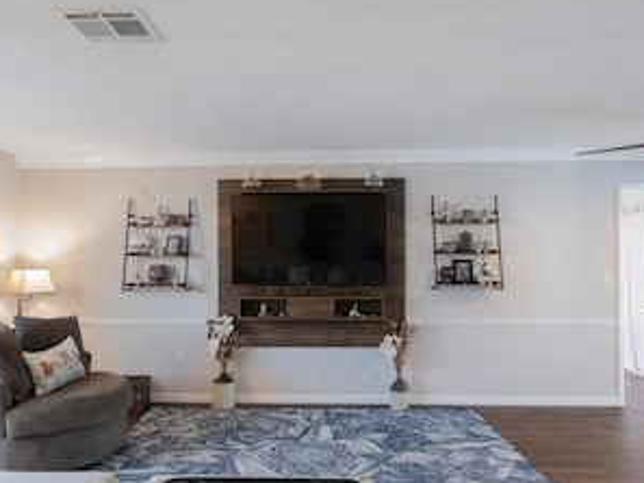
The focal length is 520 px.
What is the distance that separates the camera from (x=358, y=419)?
4.27 metres

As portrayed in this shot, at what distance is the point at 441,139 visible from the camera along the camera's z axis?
4372 mm

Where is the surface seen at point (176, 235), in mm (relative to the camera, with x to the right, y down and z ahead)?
(-1390, -57, 4816)

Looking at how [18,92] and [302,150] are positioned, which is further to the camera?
[302,150]

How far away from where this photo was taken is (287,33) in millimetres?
2229

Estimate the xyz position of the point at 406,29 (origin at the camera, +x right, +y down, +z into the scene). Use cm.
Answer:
(34, -88, 222)

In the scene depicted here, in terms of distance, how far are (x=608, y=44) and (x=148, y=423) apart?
13.0 ft

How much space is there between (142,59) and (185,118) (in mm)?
1049

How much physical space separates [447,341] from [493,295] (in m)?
0.59

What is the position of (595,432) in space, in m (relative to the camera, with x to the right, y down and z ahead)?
(2.07, 1.47, 4.06)

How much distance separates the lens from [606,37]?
237 cm

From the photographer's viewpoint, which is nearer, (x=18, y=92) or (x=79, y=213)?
(x=18, y=92)

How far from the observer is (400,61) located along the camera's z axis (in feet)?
8.54

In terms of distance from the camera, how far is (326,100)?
322cm

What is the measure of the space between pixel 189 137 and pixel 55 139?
1.09 m

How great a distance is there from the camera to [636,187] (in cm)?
486

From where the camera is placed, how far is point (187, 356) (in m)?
4.77

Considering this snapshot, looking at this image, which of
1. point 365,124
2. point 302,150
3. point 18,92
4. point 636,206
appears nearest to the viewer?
point 18,92

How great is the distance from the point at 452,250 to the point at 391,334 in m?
0.95

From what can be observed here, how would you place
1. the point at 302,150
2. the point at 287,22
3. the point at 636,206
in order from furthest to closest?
1. the point at 636,206
2. the point at 302,150
3. the point at 287,22

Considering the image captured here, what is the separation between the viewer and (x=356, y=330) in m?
4.76

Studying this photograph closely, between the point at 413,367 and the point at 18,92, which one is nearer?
the point at 18,92

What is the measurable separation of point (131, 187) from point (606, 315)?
177 inches
